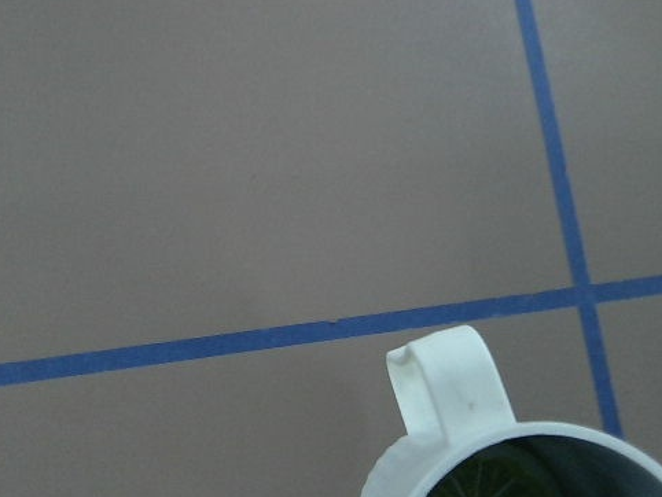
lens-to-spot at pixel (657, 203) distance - 352 millimeters
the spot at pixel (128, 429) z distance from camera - 295 millimeters
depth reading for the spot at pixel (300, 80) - 344 millimeters
